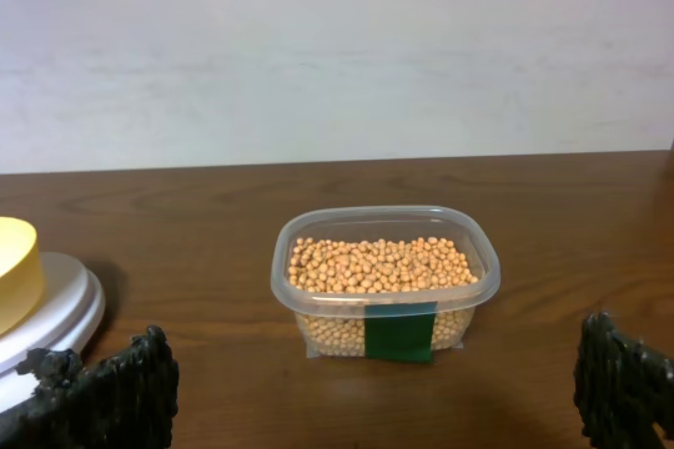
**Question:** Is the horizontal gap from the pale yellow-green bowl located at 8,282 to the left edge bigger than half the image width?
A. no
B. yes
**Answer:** A. no

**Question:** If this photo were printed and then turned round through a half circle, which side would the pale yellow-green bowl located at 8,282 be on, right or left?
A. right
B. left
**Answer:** A. right

